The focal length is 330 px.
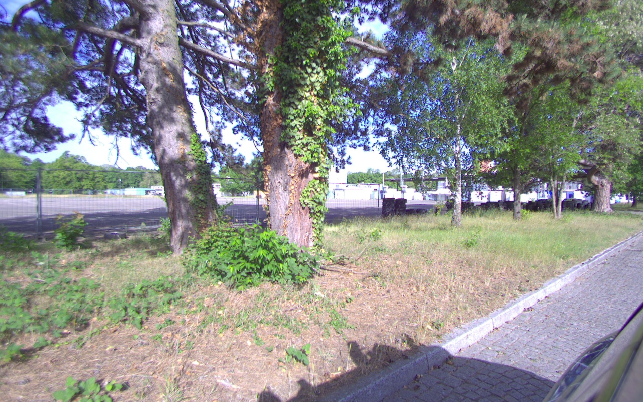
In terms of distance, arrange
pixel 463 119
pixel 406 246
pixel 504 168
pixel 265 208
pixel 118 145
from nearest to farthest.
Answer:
pixel 265 208
pixel 406 246
pixel 118 145
pixel 463 119
pixel 504 168

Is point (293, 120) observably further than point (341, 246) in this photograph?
No

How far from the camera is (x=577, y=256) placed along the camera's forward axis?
7.74 metres

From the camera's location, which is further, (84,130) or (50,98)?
(84,130)

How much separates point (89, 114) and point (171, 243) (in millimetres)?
7904

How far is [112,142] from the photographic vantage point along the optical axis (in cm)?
1132

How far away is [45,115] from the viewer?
977cm

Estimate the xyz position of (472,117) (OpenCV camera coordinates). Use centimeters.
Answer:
(628, -311, 1349)

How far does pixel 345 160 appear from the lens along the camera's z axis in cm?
1335

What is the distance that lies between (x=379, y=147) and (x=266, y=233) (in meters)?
9.93

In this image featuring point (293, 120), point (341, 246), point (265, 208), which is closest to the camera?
point (293, 120)

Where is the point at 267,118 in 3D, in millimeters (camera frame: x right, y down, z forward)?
(-728, -1118, 4874)

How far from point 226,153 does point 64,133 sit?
5.56 meters

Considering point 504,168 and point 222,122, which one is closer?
point 222,122

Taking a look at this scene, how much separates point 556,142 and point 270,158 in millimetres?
15269

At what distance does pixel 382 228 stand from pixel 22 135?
36.4ft

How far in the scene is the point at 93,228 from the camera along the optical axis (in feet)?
40.8

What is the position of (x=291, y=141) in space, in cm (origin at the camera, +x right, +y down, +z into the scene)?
(-35, -74, 460)

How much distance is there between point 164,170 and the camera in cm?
573

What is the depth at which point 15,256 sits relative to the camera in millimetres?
5469

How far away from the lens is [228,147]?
36.7 feet

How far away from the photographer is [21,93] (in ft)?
29.5

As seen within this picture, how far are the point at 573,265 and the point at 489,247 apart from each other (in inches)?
72.9
